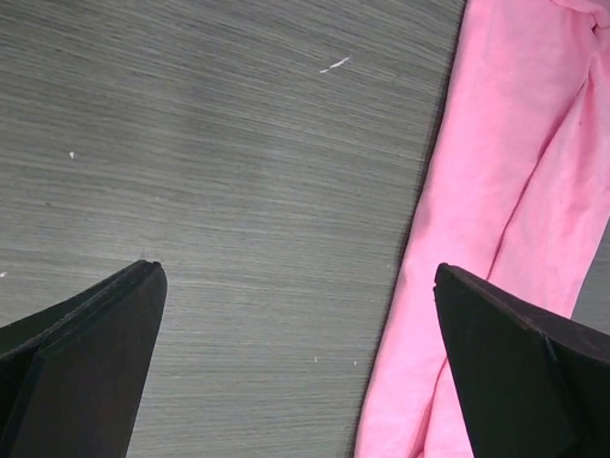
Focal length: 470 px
Along the viewing axis, pixel (36, 257) lies beyond pixel (487, 389) by 14.3 centimetres.
Looking through the camera, pixel (153, 315) is about 13.8 centimetres away.
From where the picture was taken, pixel (66, 407) is about 8.9 centimetres away.
Looking through the camera, pixel (394, 82) is about 30.6 centimetres away.
The distance of pixel (66, 407) from pixel (153, 315) is about 5.0 centimetres.
The camera is separated from pixel (436, 109) by 32.5 centimetres.
Relative to the camera, pixel (351, 278) sits at a depth of 33.4 centimetres.
